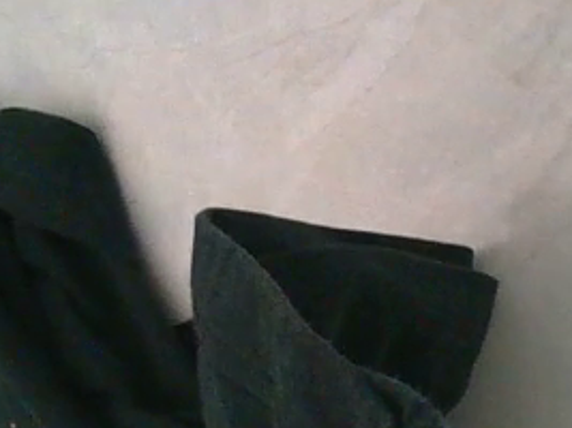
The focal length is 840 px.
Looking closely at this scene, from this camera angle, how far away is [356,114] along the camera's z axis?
0.271 m

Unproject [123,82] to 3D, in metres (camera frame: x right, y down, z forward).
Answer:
(-0.060, -0.049, 0.333)

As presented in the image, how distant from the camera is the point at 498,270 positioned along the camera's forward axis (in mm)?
244

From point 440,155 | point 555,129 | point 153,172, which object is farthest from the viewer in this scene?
point 153,172

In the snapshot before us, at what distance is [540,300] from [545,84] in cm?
6.2

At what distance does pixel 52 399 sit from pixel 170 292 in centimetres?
6.0

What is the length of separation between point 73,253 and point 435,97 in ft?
0.535

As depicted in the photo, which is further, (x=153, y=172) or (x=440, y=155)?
(x=153, y=172)

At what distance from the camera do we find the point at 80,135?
1.115 feet

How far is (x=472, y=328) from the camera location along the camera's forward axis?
23.0 centimetres

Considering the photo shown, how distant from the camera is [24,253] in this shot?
0.352 meters

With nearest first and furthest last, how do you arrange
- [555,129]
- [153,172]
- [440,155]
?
[555,129]
[440,155]
[153,172]

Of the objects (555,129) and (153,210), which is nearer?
(555,129)

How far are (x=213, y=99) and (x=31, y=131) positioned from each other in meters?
0.083

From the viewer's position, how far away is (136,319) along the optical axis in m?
0.327

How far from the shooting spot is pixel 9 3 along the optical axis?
14.54 inches

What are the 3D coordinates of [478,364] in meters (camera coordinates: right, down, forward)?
(0.059, 0.046, 0.249)

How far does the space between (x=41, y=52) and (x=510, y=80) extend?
203 mm

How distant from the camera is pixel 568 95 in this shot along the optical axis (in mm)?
229

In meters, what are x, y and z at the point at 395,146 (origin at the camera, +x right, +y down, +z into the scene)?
(0.034, -0.021, 0.263)

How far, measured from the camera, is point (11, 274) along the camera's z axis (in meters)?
0.357

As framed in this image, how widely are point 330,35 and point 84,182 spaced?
11.8cm

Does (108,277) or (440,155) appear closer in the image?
(440,155)
